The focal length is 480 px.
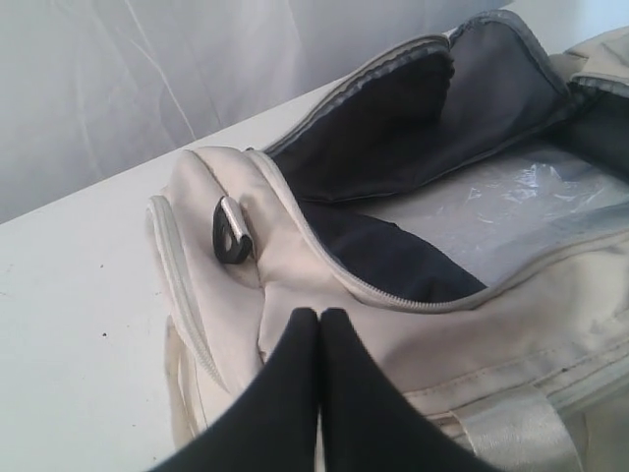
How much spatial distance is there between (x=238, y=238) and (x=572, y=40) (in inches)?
28.52

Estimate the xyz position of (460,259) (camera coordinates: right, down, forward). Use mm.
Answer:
(127, 39, 420)

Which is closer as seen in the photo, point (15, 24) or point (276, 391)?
point (276, 391)

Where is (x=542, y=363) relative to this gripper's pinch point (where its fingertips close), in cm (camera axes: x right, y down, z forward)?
(9.1, 2.8, 7.8)

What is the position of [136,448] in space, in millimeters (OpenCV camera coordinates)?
(-141, 186, 389)

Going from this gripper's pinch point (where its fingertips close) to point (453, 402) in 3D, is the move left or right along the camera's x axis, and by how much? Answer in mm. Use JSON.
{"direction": "right", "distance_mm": 54}

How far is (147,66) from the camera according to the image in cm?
67.5

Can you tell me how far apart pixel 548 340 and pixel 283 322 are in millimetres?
112

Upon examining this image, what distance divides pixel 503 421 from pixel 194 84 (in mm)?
650

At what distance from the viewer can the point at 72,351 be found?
475 millimetres

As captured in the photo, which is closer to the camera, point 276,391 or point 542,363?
point 276,391

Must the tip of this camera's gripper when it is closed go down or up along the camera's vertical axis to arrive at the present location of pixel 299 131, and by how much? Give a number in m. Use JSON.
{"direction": "up", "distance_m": 0.097}

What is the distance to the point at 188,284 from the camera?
256mm

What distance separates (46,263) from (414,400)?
52.8cm

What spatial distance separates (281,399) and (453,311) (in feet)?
0.490

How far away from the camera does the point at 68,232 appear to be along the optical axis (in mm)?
619

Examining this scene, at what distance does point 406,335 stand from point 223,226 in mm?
129

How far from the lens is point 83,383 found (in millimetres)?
446

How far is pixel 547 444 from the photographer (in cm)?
16.8

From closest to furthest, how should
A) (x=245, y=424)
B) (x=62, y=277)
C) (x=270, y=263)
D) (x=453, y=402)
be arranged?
(x=245, y=424)
(x=453, y=402)
(x=270, y=263)
(x=62, y=277)

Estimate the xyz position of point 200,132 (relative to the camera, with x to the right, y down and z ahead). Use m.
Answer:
(-0.179, -0.129, 0.762)

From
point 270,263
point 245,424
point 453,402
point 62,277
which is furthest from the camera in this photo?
point 62,277

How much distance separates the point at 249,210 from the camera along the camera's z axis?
0.936 ft

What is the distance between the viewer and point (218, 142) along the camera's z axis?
0.738m

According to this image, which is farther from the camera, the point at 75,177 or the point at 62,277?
the point at 75,177

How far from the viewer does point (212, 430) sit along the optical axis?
6.9 cm

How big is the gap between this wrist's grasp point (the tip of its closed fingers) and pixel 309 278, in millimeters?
116
